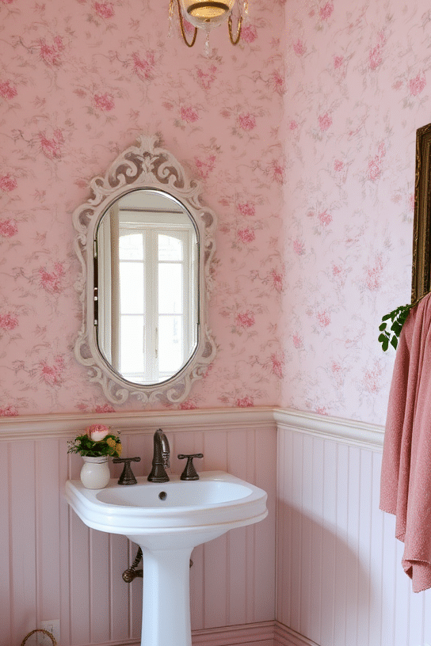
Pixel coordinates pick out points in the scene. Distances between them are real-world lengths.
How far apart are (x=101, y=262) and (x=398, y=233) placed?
1058 millimetres

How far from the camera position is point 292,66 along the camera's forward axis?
328 centimetres

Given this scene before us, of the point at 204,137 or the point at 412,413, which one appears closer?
the point at 412,413

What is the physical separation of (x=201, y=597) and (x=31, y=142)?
1.84 metres

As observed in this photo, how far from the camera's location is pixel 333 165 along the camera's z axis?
299cm

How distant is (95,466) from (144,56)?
1.51m

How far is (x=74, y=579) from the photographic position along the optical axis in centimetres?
298

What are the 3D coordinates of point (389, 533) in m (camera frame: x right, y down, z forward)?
(0.56, 0.69, 2.65)

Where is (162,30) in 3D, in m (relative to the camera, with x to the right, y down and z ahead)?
(-0.20, -1.08, 3.14)

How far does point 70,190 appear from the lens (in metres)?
3.00

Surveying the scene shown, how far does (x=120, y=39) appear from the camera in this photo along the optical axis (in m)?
3.08

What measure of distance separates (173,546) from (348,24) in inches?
73.4

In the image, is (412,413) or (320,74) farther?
(320,74)

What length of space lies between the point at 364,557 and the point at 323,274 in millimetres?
1021

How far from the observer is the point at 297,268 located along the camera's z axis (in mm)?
3236

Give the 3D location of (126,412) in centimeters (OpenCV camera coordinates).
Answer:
(-34, 34, 308)

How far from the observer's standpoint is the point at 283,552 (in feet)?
10.8

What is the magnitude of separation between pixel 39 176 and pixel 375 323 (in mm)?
1283

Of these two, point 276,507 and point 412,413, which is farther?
point 276,507

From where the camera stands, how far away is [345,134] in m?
2.94

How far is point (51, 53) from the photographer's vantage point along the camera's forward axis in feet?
9.74
